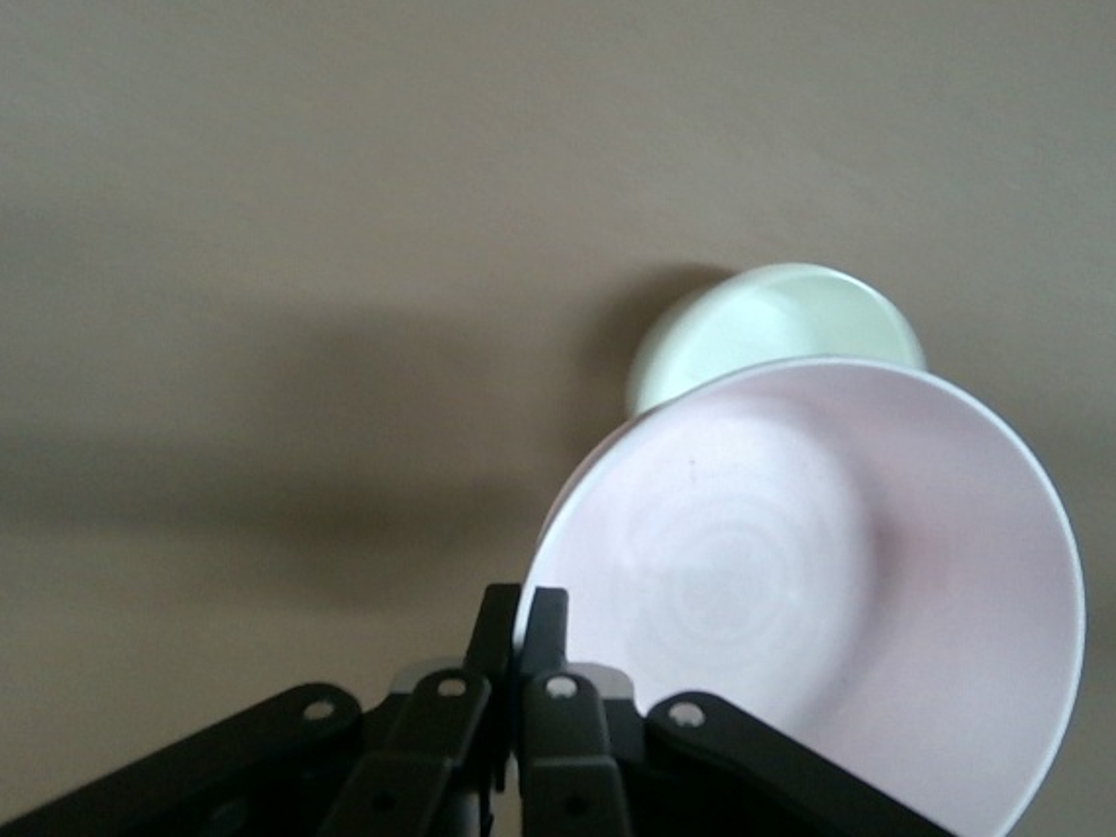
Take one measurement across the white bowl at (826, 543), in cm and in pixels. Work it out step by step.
Actual span ~ 10.8 cm
Edges: (585, 462), (1081, 658)
Span in pixels = sqrt((1081 - 585)**2 + (658 - 462)**2) = 533 px
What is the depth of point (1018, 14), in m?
0.33
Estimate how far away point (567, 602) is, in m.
0.15
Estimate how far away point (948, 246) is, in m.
0.34
